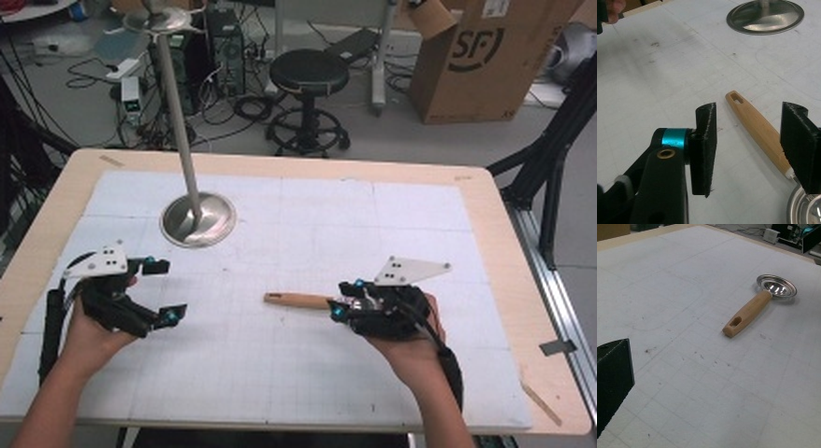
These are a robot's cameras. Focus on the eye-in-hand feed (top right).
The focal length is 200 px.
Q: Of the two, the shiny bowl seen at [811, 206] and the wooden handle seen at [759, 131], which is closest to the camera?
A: the shiny bowl
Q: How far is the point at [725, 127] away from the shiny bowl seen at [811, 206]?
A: 11.3cm
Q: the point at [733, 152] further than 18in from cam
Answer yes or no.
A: no
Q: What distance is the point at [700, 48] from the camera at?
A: 34.8cm
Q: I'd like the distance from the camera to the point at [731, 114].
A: 23.8cm
